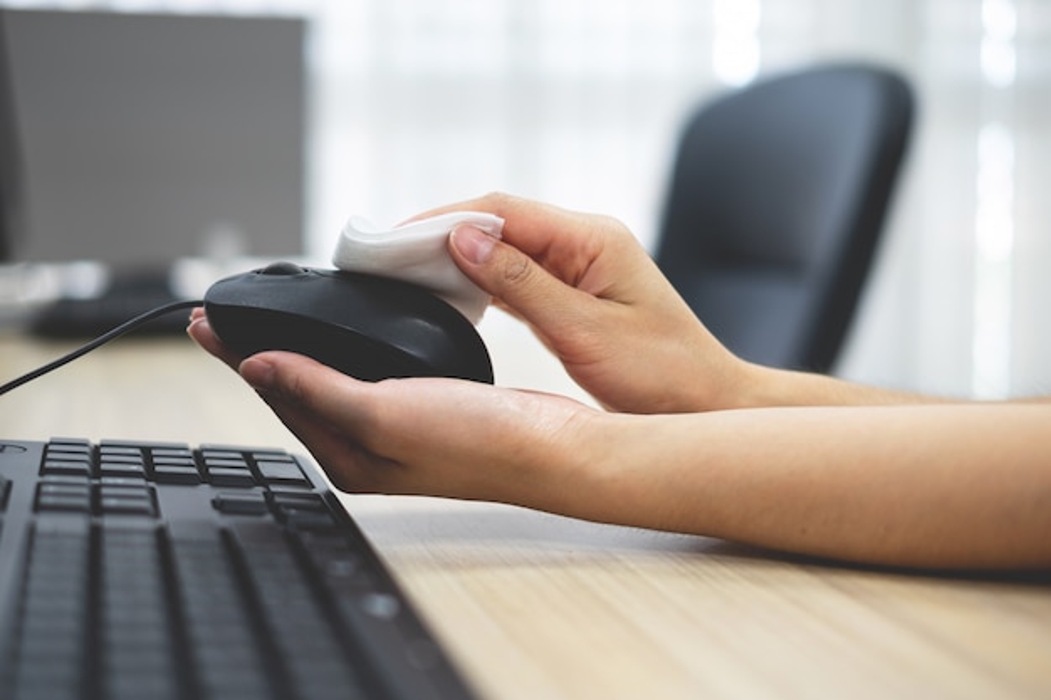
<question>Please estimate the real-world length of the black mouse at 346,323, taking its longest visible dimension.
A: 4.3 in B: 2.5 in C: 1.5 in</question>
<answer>A: 4.3 in</answer>
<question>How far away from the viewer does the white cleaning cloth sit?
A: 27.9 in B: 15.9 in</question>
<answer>A: 27.9 in</answer>
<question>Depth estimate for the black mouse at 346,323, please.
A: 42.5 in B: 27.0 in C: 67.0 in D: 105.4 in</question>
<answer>B: 27.0 in</answer>
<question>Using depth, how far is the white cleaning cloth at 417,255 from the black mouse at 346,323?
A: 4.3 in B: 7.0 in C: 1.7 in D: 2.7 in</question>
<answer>C: 1.7 in</answer>
